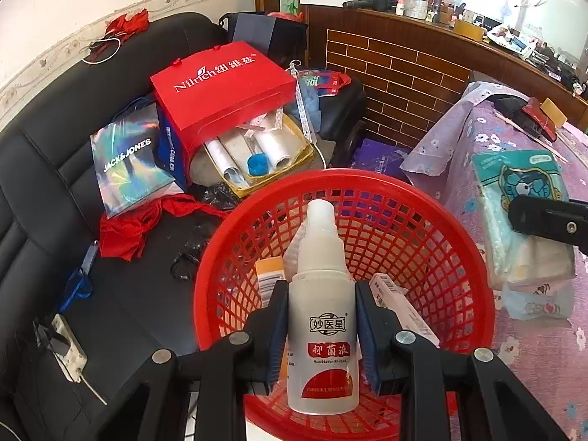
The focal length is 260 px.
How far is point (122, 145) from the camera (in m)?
0.529
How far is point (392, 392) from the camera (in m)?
0.065
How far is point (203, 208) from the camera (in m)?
0.630
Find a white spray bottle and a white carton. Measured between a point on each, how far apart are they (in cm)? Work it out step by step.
White spray bottle: pixel (323, 380), depth ≈ 8.5 cm
White carton: pixel (388, 297), depth ≈ 22.2 cm
Gap in the image plane ≈ 5.9 cm
Depth gap = 22.2 - 8.5 = 13.7 cm
Straight-line distance = √(gap in the image plane² + depth gap²) = √(5.9² + 13.7²) = 14.9 cm
